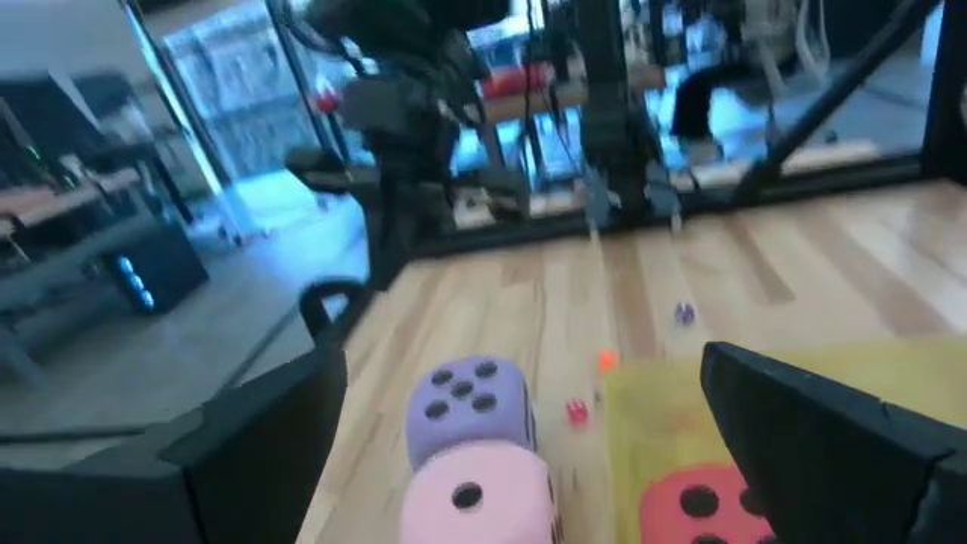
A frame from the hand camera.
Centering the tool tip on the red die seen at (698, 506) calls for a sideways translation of 8.8 centimetres to the right.
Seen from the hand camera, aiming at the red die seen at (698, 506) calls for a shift down.
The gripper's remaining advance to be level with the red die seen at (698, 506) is 7.9 centimetres.
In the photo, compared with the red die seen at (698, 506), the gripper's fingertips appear higher.
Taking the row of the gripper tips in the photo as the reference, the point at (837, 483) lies below it.
